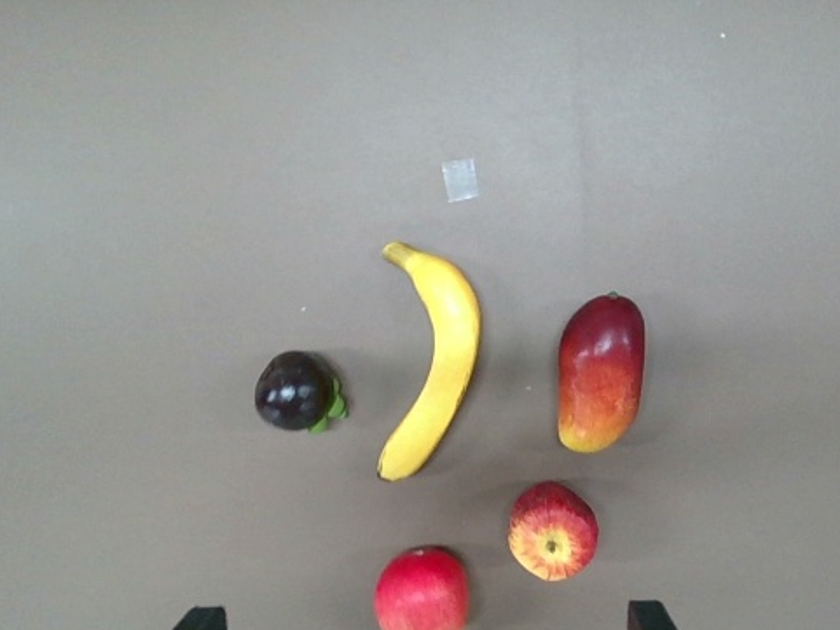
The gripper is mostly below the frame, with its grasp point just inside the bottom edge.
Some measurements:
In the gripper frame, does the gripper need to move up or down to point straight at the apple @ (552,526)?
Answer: Move the gripper down.
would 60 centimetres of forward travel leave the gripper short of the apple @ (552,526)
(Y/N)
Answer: N.
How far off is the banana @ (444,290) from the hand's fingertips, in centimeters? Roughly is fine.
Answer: About 36 centimetres.
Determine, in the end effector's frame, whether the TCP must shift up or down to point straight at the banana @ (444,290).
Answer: It's up in the gripper's frame.
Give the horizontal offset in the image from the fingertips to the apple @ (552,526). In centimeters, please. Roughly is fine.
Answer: Approximately 7 centimetres right.
